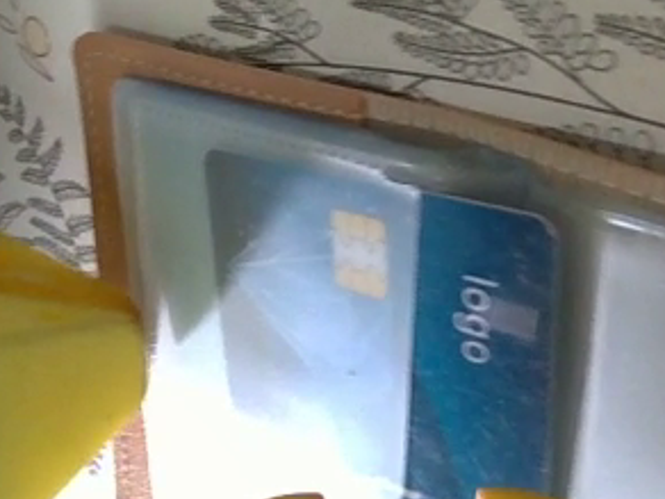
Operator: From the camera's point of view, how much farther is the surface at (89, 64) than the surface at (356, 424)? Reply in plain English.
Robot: Relative to the camera, the surface at (89, 64) is deeper than the surface at (356, 424) by 1 inch.
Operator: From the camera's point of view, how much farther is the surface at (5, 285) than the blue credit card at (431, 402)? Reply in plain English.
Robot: Relative to the camera, the surface at (5, 285) is deeper than the blue credit card at (431, 402) by 1 inch.
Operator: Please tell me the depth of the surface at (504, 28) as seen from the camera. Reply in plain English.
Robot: The camera is separated from the surface at (504, 28) by 4 inches.
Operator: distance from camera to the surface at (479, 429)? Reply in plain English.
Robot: The z-distance from the camera to the surface at (479, 429) is 4 inches.
